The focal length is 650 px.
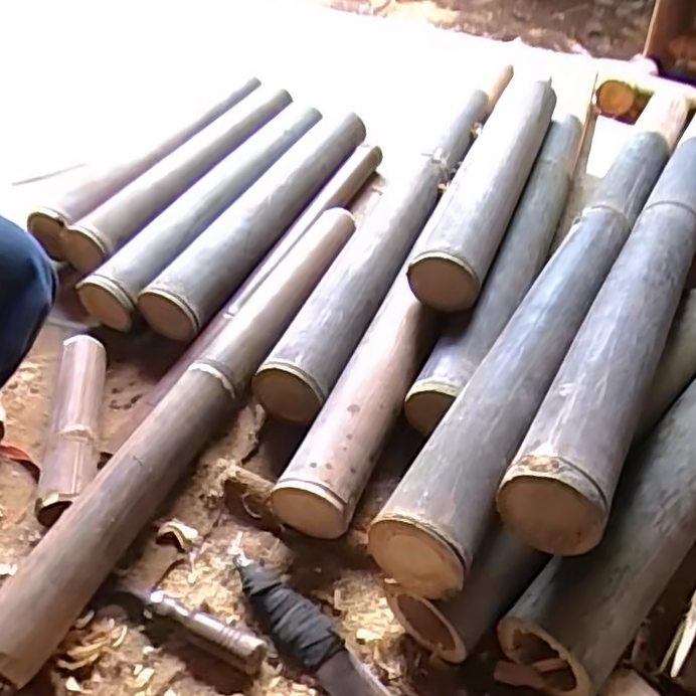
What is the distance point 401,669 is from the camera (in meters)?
0.512

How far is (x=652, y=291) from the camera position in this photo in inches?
24.26

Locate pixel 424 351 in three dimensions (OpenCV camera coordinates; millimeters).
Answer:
(80, 4, 680)

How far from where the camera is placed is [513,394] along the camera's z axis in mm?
549

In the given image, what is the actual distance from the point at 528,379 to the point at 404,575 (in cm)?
20.0

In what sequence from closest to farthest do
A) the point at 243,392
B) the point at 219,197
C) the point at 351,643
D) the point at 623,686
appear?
the point at 623,686, the point at 351,643, the point at 243,392, the point at 219,197

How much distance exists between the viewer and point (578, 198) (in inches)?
39.05

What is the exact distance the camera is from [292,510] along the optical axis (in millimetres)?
583

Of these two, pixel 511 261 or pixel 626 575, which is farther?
pixel 511 261

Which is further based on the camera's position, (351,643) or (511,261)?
(511,261)

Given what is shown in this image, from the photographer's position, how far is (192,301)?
0.757 m

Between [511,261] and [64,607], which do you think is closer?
[64,607]

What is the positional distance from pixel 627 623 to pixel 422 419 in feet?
0.828

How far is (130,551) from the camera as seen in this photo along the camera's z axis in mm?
595

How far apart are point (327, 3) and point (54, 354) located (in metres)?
1.651

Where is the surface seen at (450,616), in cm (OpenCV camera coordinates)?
(7.4, 19.4, 47.2)

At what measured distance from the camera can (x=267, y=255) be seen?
0.866 metres

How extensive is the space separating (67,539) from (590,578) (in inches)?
16.08

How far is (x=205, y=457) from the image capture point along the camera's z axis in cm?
65.4

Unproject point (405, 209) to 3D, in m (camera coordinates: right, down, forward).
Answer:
(0.074, -0.178, 0.839)

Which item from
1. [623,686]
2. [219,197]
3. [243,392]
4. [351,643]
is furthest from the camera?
[219,197]

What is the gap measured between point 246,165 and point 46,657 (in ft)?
2.383

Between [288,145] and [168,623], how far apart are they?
0.757 m
